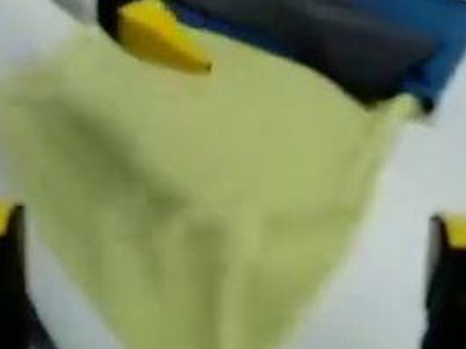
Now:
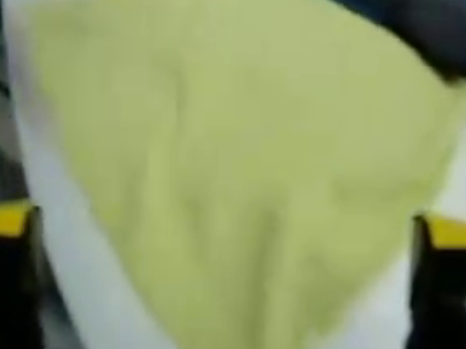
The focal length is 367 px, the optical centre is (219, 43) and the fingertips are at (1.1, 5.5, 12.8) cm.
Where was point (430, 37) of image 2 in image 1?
[347, 66]
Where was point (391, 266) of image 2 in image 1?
[329, 285]
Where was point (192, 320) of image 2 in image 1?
out of view
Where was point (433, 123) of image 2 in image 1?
[354, 149]
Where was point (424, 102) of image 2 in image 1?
[344, 130]
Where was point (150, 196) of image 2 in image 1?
[111, 248]
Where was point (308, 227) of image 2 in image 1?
[249, 258]
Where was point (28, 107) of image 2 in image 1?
out of view
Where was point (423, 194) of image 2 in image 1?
[349, 217]
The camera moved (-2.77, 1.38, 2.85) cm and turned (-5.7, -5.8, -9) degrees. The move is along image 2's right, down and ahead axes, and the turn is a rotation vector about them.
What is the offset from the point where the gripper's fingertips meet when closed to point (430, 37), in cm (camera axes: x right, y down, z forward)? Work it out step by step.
Match in image 1: (347, 66)
Lens distortion: too large to triangulate
Depth ≈ 23.2 cm
Right of the camera ≈ 15.1 cm
Down from the camera ≈ -0.4 cm
Offset = (right, down, depth) - fingertips = (15.1, -0.4, 23.2) - (1.1, 5.5, 12.8) = (14.0, -5.9, 10.4) cm
Between the fingers? no
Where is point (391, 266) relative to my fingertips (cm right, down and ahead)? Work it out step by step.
Match in image 1: (329, 285)
Lens distortion: too large to triangulate
Depth ≈ 13.9 cm
Right of the camera ≈ 8.3 cm
Down from the camera ≈ 10.7 cm
Offset = (right, down, depth) - fingertips = (8.3, 10.7, 13.9) - (1.1, 5.5, 12.8) = (7.2, 5.2, 1.1) cm
Between the fingers? no
